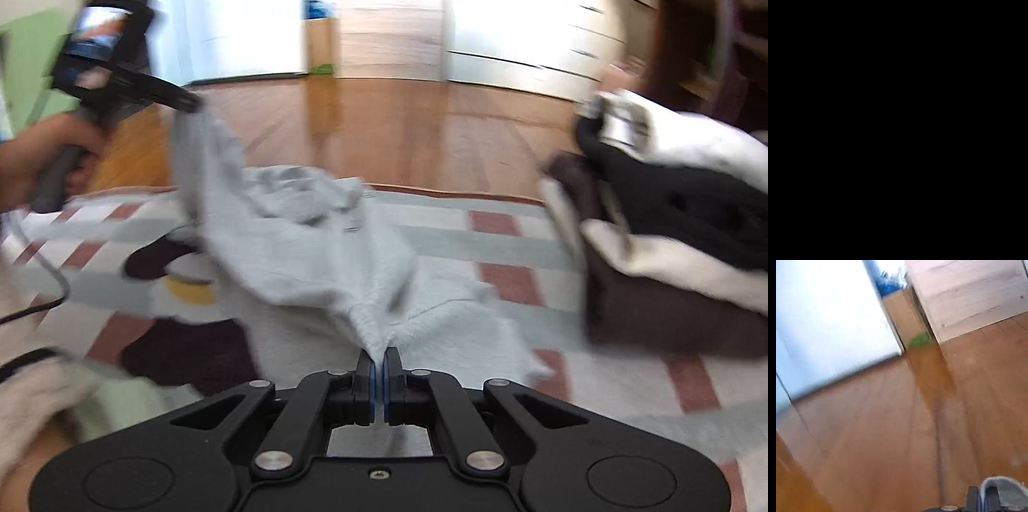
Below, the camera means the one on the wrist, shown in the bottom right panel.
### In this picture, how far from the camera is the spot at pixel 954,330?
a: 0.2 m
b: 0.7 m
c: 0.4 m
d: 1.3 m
d

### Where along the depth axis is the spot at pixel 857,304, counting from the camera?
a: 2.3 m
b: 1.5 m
b

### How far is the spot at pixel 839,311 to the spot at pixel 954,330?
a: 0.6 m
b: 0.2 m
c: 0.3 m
a

